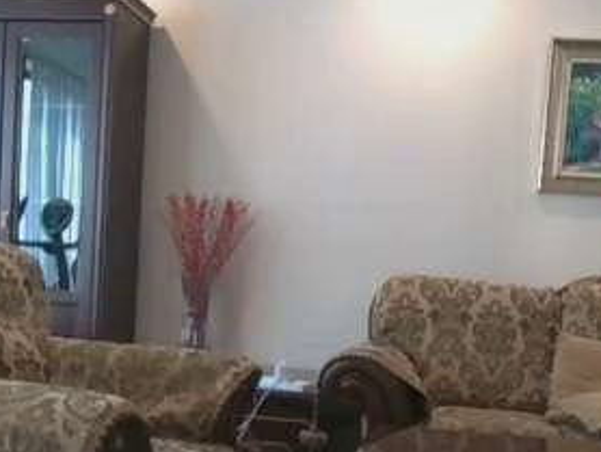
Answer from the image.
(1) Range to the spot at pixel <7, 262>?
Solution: about 2.43 m
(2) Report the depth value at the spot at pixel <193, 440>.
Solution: about 2.29 m
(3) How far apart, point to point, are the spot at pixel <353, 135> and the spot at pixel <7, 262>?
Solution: about 1.89 m
